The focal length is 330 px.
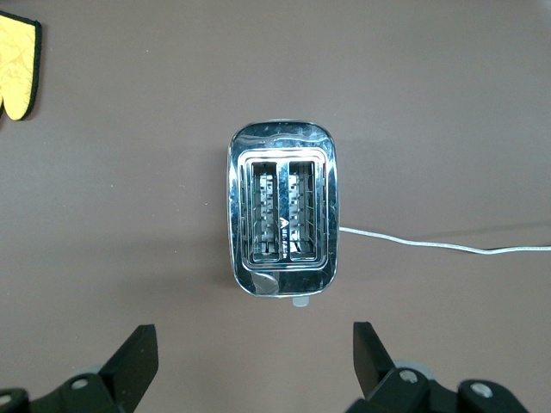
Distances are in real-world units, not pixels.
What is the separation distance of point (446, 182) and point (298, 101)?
0.33m

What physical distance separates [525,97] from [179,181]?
68.6 cm

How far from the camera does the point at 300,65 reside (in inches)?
24.58

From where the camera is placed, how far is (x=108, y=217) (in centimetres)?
63.3

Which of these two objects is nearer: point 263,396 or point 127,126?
point 127,126

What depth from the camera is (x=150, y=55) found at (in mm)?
616

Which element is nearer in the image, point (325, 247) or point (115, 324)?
point (325, 247)

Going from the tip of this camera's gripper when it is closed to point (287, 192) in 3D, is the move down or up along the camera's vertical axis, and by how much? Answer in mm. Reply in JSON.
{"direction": "up", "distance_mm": 81}

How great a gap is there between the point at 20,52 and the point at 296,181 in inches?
21.69

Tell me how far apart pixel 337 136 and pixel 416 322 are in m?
0.40

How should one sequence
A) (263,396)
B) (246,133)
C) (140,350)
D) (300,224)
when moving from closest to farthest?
(140,350) < (246,133) < (300,224) < (263,396)

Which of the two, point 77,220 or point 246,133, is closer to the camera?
point 246,133

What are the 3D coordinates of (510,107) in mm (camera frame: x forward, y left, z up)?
(639, -452, 194)

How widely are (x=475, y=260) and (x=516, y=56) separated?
401 mm

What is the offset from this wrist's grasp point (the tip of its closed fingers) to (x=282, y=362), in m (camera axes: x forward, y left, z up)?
(0.497, -0.021, -0.249)

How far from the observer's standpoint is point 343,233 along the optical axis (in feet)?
2.12

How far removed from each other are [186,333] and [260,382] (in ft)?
0.58

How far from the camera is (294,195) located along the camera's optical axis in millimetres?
487

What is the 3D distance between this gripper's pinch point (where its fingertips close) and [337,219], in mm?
326

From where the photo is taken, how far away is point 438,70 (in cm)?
63.1

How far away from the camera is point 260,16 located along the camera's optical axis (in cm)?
61.7

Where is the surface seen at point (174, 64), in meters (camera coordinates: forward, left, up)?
(0.618, 0.193, 0.267)

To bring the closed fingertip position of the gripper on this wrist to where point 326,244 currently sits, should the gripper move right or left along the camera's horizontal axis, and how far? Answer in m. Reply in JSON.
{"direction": "right", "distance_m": 0.080}

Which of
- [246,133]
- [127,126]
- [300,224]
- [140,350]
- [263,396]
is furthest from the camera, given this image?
[263,396]

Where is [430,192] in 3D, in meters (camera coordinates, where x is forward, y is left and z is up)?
(0.646, -0.298, 0.030)

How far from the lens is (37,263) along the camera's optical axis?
0.64m

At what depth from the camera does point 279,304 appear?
2.144 ft
